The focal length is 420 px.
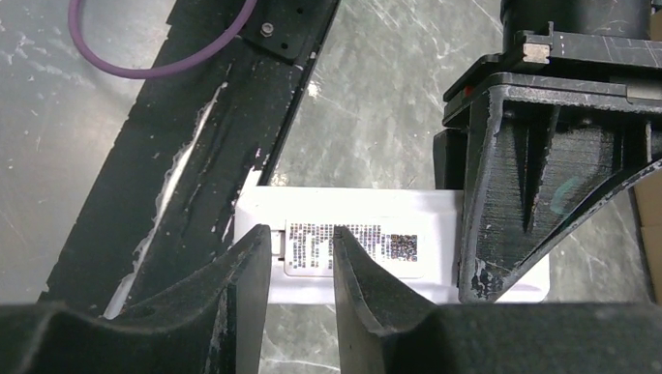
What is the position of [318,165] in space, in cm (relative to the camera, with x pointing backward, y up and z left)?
(-38.0, 1.9, 1.1)

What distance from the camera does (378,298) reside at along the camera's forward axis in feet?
0.275

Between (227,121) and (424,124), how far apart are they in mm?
194

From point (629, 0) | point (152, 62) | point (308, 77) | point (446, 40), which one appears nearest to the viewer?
point (629, 0)

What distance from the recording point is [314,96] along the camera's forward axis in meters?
0.389

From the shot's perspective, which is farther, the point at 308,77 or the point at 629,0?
the point at 308,77

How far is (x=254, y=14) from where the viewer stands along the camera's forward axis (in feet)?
1.217

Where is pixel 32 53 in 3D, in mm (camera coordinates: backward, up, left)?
(-310, 103, 230)

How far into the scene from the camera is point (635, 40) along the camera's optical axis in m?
0.155

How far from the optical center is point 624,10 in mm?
168

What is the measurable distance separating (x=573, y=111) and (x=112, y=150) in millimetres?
305

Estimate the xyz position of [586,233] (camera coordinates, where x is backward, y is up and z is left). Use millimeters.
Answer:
(-475, -51, -283)

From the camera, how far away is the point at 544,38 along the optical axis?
0.483ft

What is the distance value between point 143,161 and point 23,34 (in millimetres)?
133

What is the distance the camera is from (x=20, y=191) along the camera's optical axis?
0.294 metres

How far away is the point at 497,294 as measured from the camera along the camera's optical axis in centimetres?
16.2

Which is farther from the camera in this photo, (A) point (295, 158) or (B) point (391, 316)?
(A) point (295, 158)

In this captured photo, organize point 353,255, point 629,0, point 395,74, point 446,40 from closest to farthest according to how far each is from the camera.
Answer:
point 353,255
point 629,0
point 395,74
point 446,40

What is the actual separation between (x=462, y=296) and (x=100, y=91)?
0.305 metres

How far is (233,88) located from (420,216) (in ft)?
0.800

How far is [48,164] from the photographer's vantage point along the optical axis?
303 mm

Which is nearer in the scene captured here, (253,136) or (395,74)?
(253,136)

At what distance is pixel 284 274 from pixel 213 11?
0.286m
